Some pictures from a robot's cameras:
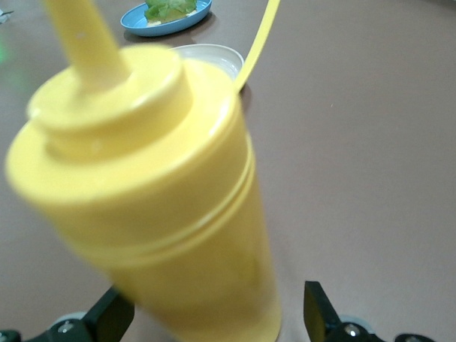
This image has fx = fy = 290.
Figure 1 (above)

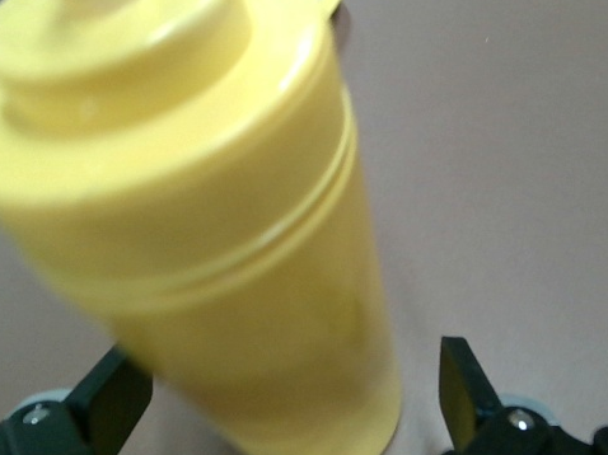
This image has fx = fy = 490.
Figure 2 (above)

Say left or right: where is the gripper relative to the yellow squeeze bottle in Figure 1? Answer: right
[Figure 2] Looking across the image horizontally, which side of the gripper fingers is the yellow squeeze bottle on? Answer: left
